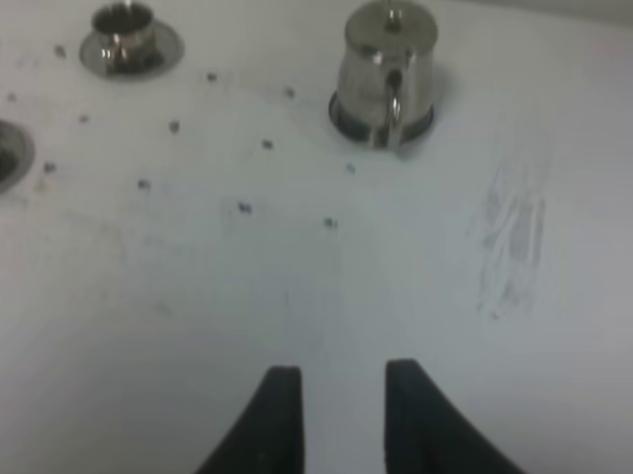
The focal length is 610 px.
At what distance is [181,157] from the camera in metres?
0.526

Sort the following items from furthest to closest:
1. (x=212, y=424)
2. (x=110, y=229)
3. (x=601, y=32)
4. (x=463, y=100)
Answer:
(x=601, y=32) > (x=463, y=100) > (x=110, y=229) > (x=212, y=424)

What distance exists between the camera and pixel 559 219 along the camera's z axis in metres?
0.487

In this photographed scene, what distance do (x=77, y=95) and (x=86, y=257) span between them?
0.622ft

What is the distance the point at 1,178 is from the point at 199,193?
163 millimetres

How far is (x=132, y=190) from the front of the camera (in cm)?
50.4

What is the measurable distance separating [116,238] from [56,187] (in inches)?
3.09

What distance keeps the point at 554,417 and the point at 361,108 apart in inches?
10.58

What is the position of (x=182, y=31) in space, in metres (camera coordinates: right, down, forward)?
(-0.137, -0.210, 0.633)

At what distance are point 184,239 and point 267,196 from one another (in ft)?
0.249

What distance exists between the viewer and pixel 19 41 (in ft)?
2.037

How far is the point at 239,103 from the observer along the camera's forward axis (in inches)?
22.39

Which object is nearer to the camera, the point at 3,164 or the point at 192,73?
the point at 3,164

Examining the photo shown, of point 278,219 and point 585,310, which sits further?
point 278,219

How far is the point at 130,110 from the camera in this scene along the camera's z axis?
562mm

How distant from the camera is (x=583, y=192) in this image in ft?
1.653

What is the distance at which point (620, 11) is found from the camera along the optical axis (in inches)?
25.34

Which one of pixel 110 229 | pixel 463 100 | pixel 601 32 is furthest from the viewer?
pixel 601 32

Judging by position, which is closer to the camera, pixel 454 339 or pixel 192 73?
pixel 454 339

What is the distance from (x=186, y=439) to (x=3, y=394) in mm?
124

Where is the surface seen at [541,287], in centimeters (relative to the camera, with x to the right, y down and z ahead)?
(16.3, 3.7, 44.9)

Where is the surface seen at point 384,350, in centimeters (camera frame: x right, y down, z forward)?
(4.6, 7.7, 41.8)

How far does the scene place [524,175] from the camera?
51.4 centimetres
